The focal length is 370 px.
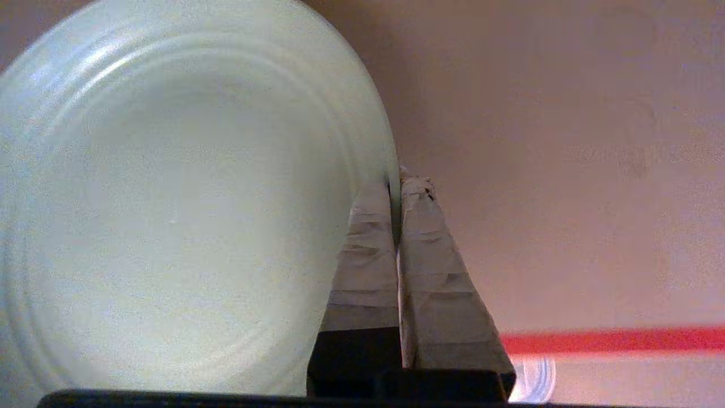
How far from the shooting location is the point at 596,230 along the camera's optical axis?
151 mm

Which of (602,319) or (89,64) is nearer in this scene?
(602,319)

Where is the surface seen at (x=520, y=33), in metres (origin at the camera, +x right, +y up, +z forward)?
(0.076, 0.084, 0.175)

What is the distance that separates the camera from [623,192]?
6.04 inches

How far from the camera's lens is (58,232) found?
0.579 ft

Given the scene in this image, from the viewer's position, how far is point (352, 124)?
0.485 feet

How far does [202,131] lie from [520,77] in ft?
0.501

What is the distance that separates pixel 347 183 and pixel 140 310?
4.52 inches

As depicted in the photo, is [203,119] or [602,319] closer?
[602,319]

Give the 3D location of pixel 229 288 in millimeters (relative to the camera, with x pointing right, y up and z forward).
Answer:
(-61, -37, 165)

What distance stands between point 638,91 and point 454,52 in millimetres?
84

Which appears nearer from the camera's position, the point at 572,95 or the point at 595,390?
the point at 595,390

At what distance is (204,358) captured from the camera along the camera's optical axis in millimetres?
163

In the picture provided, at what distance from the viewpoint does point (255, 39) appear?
0.161m

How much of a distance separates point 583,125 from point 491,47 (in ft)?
0.183

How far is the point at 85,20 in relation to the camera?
0.539 feet

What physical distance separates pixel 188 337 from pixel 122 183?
8.2cm

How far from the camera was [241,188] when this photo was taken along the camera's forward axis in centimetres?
16.9

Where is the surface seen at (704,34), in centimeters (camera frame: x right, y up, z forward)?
(15.6, 7.8, 16.5)

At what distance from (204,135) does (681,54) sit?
22.4cm

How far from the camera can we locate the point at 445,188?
16.1 centimetres
